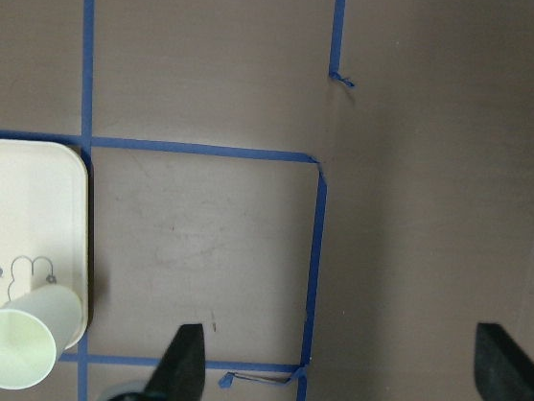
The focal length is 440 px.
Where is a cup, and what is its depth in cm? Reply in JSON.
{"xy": [31, 352], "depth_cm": 43.3}
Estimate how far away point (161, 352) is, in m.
0.482
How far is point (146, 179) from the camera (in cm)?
45.3
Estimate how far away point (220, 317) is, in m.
0.480
